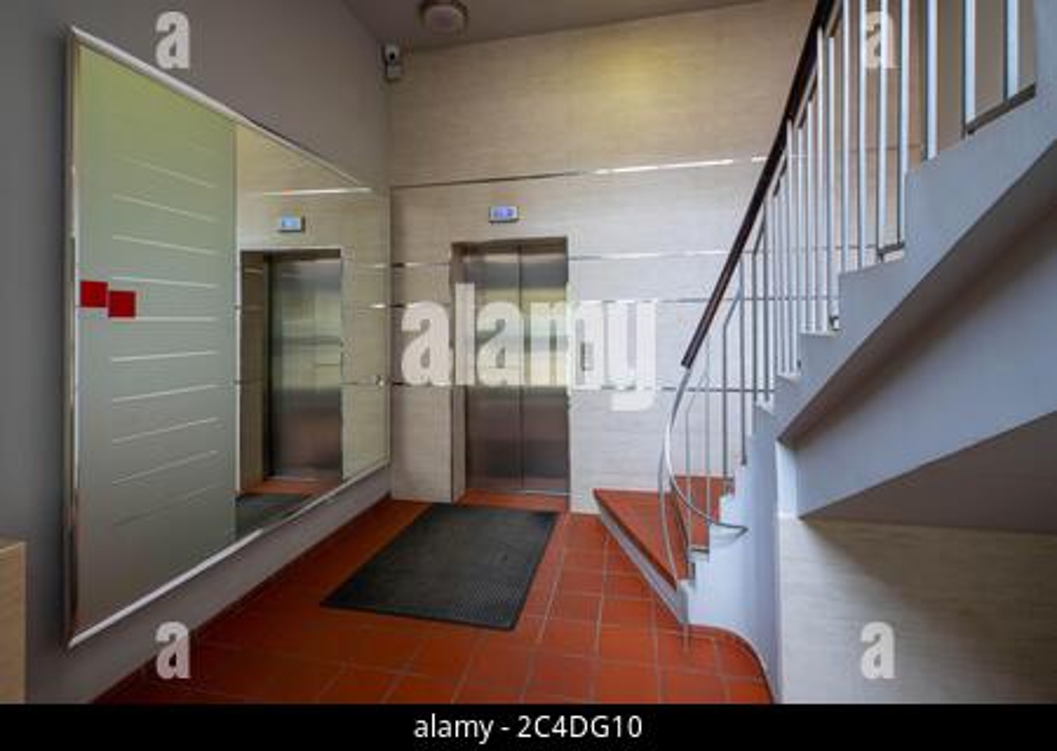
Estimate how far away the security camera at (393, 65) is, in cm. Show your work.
Edges: (391, 43), (395, 81)
Actual size ~ 33.0 cm
Apparent size = sqrt((395 - 391)**2 + (81 - 43)**2) = 38 px
Focal length ~ 500 px
Distance from the camera = focal length * actual size / apparent size = 500 * 33.0 / 38 = 434.2 cm
